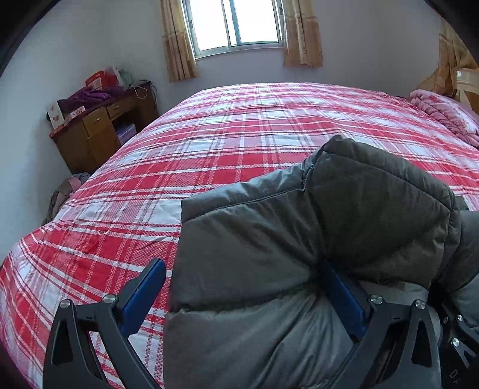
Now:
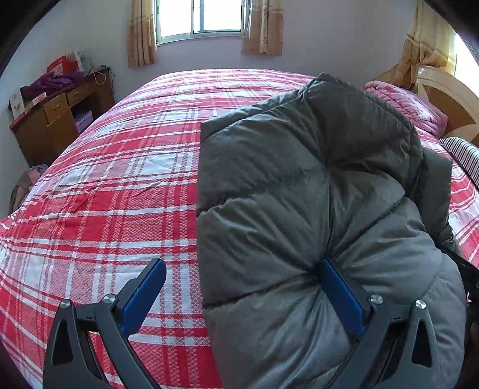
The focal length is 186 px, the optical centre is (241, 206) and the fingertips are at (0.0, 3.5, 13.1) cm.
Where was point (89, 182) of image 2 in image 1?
[102, 222]
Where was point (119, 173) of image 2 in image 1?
[130, 217]
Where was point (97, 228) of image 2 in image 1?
[102, 277]
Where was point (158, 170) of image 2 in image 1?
[166, 219]
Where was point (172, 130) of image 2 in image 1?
[191, 165]
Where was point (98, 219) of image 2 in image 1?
[105, 267]
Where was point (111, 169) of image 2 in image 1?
[124, 211]
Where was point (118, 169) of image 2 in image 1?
[130, 212]
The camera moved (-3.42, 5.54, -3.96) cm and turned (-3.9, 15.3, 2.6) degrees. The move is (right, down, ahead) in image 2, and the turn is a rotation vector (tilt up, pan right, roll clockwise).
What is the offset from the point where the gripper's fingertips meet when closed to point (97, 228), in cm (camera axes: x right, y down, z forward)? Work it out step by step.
Same point in image 1: (102, 277)
Lens distortion: too large to triangulate
Depth ≈ 15.3 cm
Right of the camera ≈ -15.4 cm
Down from the camera ≈ 2.3 cm
From the fingertips = (right, down, depth) - fingertips = (-15.4, 2.3, 15.3) - (0.0, 3.5, 13.1) = (-15.4, -1.2, 2.2) cm
Between the fingers? no
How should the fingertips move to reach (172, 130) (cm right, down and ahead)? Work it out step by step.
Same point in image 1: (191, 165)
Lens distortion: too large to triangulate
Depth ≈ 28.9 cm
Right of the camera ≈ -12.0 cm
Down from the camera ≈ -13.4 cm
From the fingertips = (right, down, depth) - fingertips = (-12.0, -13.4, 28.9) - (0.0, 3.5, 13.1) = (-12.0, -16.9, 15.8) cm
Between the fingers? no
